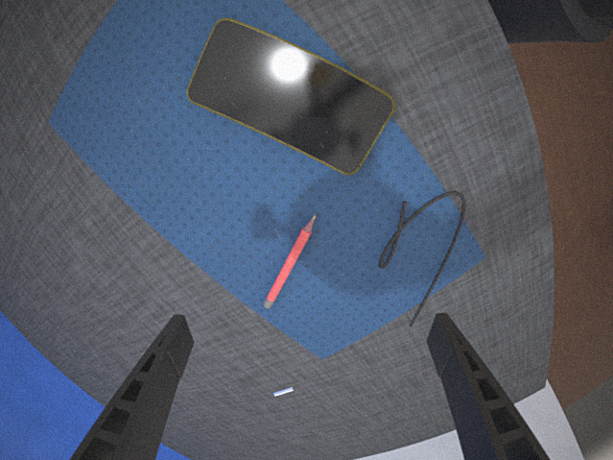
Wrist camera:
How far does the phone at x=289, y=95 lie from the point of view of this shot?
206 mm
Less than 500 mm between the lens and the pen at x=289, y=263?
yep
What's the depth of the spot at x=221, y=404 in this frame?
427 mm
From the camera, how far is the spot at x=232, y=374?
379 mm
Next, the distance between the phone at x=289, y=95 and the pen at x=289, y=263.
146 mm
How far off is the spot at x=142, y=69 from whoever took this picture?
200 mm
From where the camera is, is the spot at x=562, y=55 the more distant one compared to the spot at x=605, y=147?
nope
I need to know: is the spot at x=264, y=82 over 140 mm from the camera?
yep
